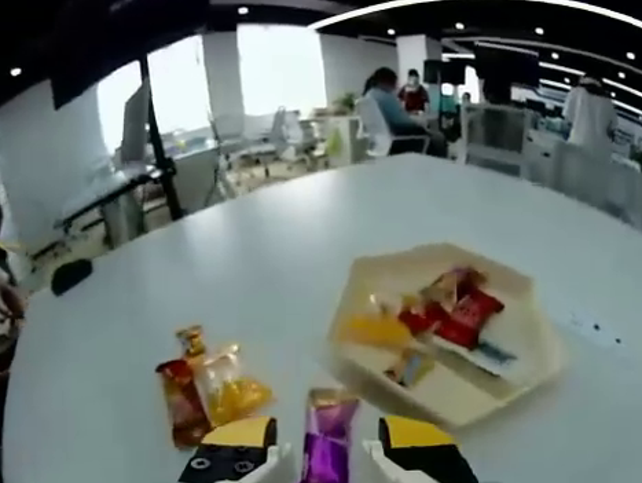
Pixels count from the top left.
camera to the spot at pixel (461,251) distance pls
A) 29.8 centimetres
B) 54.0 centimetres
A)
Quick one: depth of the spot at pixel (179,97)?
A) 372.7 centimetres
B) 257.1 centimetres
A)
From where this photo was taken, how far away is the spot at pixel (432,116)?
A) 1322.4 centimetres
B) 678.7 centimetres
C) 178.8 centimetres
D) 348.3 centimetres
D)
